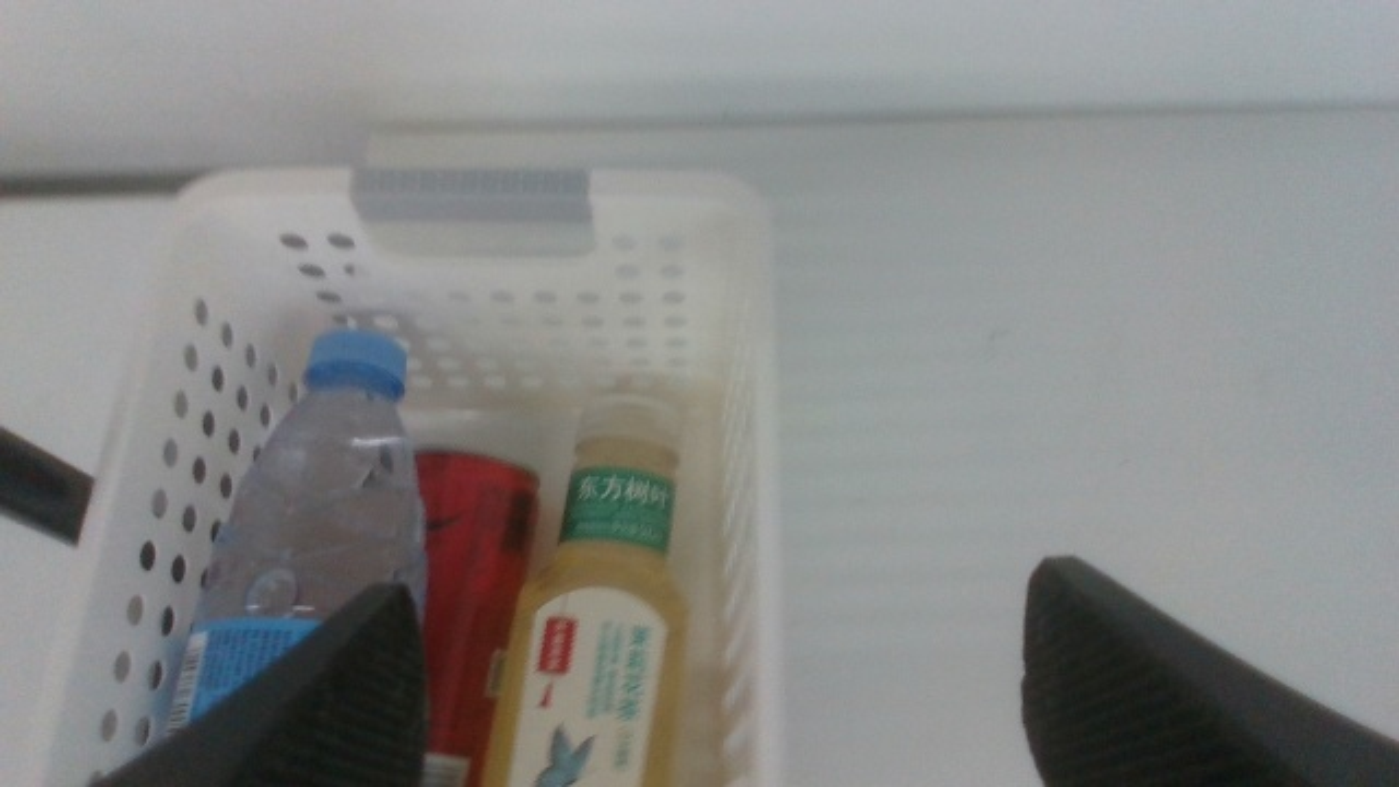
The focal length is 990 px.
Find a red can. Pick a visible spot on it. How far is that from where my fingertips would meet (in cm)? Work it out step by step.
Where the fingertips would meet: at (741, 636), depth ≈ 11.9 cm
Red can: at (471, 580), depth ≈ 33.4 cm
Ahead = object depth − fingertip depth = 33.4 − 11.9 = 21.5 cm
Right of the fingertips ≈ -8.4 cm
Down from the fingertips ≈ 3.3 cm
Total distance = √(ahead² + right² + down²) = √(21.5² + (-8.4)² + 3.3²) = 23.3 cm
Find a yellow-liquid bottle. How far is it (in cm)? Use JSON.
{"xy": [602, 613], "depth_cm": 31.0}
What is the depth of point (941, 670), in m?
0.379
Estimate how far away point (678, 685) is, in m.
0.316
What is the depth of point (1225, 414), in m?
0.422
